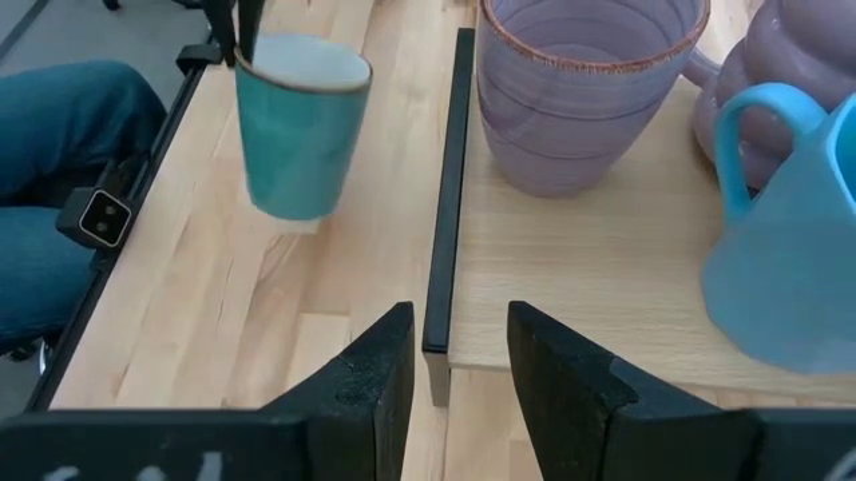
tip-to-lilac mug near (x=589, y=80) offset: Right by 53 mm, up by 56 mm, forward by 82 mm.
the blue mug near (x=789, y=254) L-R distance from jaws: Right by 121 mm.
the blue mug near (x=789, y=254) z distance from camera: 154 mm.
